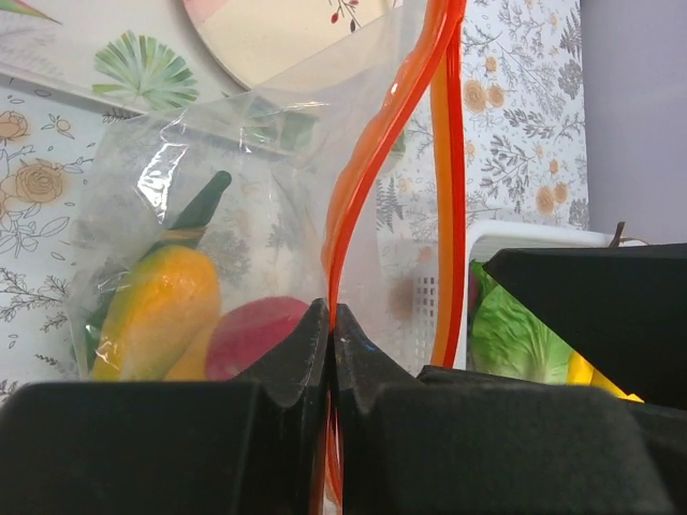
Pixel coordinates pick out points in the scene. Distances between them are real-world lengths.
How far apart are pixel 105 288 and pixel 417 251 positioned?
0.299 metres

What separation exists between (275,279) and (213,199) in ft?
0.283

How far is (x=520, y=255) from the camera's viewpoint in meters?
0.162

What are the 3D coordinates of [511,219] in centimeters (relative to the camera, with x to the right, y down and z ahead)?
(22.6, -5.4, 53.8)

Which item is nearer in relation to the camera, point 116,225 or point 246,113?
point 116,225

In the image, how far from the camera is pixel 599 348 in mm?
158

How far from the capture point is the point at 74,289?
29.3 cm

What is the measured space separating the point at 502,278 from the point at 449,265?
2.5 centimetres

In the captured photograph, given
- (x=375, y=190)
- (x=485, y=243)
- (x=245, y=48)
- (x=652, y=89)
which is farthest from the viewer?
(x=652, y=89)

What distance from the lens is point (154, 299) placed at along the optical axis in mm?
250

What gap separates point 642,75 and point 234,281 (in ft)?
2.137

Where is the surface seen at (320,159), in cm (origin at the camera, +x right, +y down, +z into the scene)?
(-1.3, -9.4, 38.7)

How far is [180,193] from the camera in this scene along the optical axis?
1.076 feet

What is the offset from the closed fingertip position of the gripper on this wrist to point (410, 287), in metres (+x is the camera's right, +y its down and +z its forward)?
(0.082, 0.009, 0.301)

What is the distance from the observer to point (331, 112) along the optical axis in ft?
1.259

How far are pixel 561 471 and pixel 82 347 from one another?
328 millimetres

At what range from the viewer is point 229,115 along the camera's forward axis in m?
0.345

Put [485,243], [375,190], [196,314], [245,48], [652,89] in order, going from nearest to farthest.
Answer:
1. [196,314]
2. [245,48]
3. [485,243]
4. [375,190]
5. [652,89]

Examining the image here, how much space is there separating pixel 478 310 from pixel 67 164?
371 millimetres

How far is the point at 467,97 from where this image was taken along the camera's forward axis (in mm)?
498

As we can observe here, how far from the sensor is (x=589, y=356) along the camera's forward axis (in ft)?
0.530

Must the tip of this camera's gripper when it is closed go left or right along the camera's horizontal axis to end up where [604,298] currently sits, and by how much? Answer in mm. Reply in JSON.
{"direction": "right", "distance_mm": 99}

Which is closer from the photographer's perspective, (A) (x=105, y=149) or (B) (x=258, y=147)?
(A) (x=105, y=149)

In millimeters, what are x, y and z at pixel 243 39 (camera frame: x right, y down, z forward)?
(-75, -180, 339)

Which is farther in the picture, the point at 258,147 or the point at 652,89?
the point at 652,89

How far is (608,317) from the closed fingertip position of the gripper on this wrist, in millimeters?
102

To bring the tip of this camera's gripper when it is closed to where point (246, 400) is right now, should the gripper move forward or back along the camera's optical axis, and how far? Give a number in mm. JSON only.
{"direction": "back", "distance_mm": 117}
